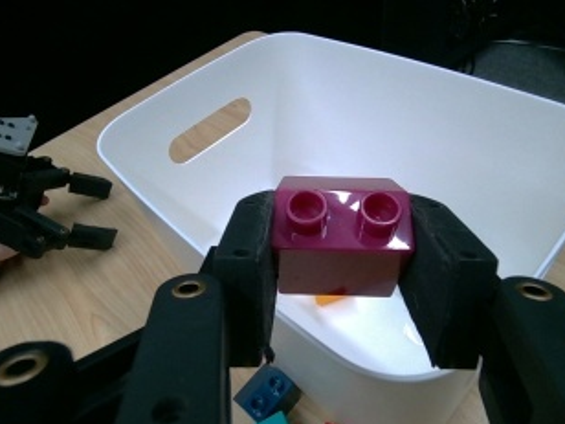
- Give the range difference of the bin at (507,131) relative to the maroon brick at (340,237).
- 13.6 cm.
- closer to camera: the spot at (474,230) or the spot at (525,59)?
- The spot at (474,230).
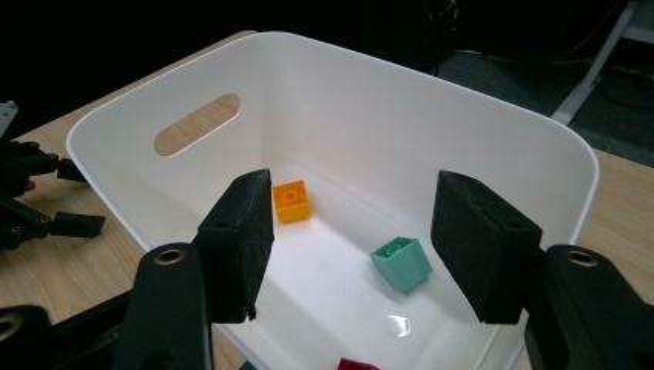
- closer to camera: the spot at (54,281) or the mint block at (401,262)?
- The mint block at (401,262).
